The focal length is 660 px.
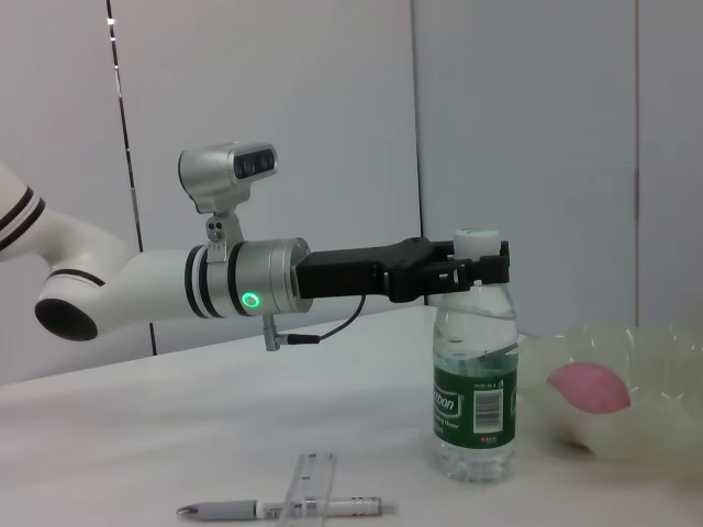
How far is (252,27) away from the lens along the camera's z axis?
866 mm

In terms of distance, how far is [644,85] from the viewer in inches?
24.50

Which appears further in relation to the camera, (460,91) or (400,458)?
(460,91)

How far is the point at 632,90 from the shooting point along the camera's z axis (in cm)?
63.5

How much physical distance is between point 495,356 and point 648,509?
0.447 feet

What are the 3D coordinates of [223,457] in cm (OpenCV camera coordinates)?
(-11.2, 16.0, 55.6)

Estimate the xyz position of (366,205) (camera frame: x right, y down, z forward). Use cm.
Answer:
(1.1, -8.7, 97.3)

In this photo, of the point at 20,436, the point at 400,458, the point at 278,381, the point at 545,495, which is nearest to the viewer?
the point at 545,495

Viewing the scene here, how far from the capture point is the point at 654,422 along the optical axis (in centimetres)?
45.6

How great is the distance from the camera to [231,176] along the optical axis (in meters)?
0.475

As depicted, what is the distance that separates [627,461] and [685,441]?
50 millimetres

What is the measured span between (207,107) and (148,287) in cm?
40.7

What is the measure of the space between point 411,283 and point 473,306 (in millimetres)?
46

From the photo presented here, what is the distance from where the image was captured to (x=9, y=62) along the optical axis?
776mm

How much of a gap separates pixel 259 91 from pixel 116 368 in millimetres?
398

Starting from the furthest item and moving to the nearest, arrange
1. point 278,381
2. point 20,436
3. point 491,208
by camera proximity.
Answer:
point 491,208 > point 278,381 > point 20,436

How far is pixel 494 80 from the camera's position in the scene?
2.665 ft

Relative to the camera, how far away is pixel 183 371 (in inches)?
31.29

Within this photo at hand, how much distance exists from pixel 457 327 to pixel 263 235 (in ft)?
1.671

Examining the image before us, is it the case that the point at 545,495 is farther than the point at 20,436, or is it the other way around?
the point at 20,436

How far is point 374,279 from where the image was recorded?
0.473m

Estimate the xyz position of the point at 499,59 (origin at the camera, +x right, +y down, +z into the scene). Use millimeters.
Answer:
(167, -245, 800)
